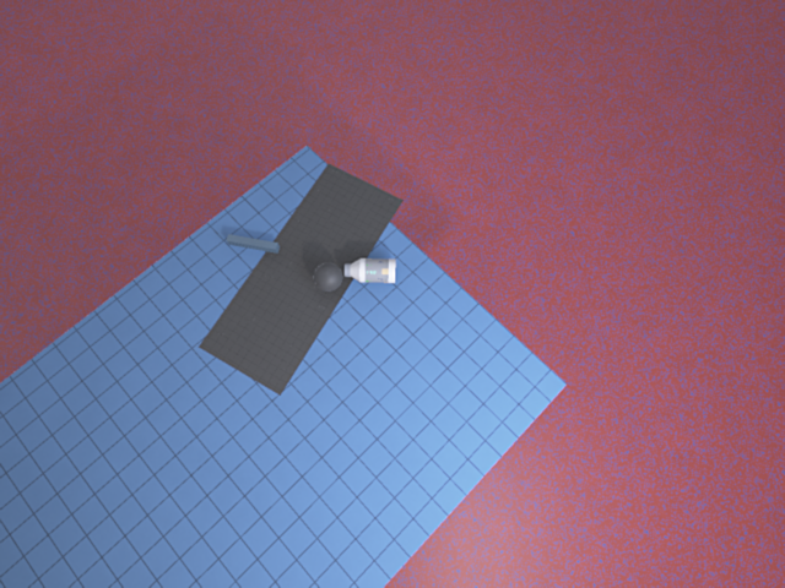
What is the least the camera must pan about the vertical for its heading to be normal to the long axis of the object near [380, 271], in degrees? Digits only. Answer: 1
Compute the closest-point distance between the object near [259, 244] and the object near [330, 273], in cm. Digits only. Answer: 12
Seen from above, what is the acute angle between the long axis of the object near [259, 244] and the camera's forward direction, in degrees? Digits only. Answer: 80
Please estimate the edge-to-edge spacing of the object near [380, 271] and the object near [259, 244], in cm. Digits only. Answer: 17
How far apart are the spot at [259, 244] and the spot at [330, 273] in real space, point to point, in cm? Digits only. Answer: 21
